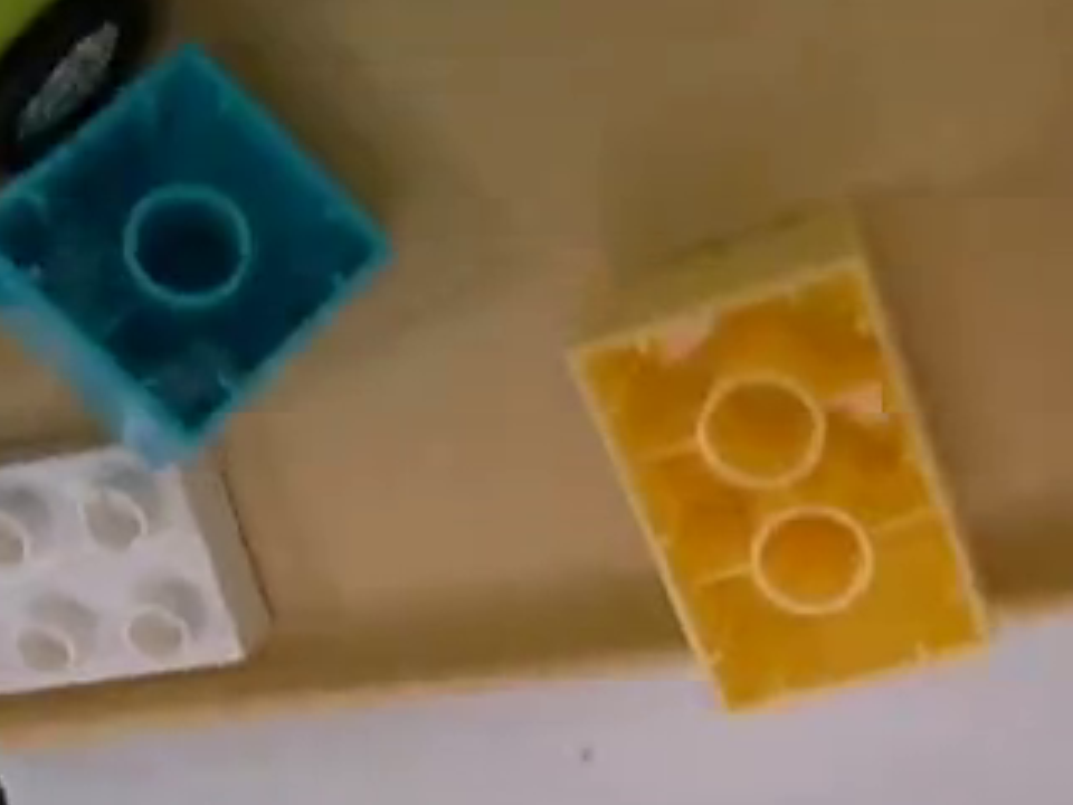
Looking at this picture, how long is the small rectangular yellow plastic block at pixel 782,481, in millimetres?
approximately 49 mm

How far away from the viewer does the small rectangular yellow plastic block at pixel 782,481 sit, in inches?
approximately 5.5 in

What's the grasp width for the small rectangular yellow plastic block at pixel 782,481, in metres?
approximately 0.032 m

